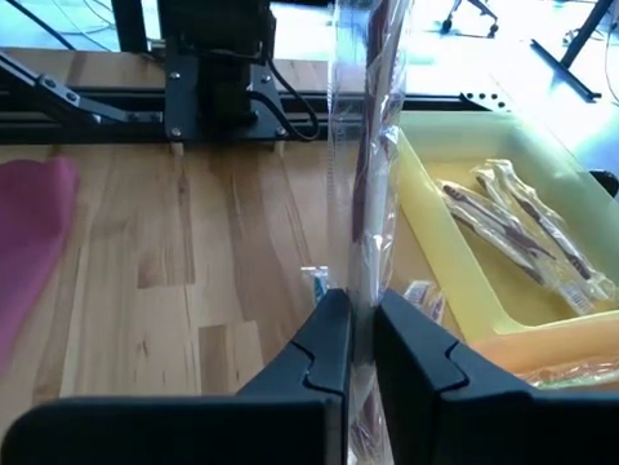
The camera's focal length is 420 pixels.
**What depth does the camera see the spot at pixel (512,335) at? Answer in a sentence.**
I'd estimate 27.0 centimeters.

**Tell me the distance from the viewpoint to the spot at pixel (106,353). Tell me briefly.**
29.3 centimeters, roughly.

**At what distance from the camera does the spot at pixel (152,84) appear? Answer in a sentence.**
It's roughly 50.4 centimeters from the lens.

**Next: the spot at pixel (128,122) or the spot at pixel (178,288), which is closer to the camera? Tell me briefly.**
Looks like the spot at pixel (178,288).

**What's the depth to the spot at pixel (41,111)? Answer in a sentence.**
I'd estimate 39.5 centimeters.

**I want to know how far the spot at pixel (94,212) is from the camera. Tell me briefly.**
Estimated at 37.1 centimeters.

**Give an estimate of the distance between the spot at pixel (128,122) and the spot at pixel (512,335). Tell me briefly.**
Roughly 39.2 centimeters in a straight line.

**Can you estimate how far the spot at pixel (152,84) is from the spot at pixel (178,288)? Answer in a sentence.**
The distance is about 29.0 centimeters.

